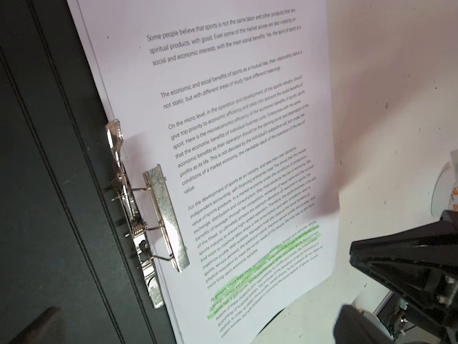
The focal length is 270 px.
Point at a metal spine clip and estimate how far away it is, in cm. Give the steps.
Position in the image: (154, 175)
Endpoints: (125, 216), (171, 203)
Apparent size = sqrt((171 - 125)**2 + (216 - 203)**2) = 48 px
Real size ~ 3.1 cm
Distance = focal length * real size / apparent size = 270 * 3.1 / 48 = 17.4 cm
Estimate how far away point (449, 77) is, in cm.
45.2
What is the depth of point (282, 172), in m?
0.253
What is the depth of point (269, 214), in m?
0.254
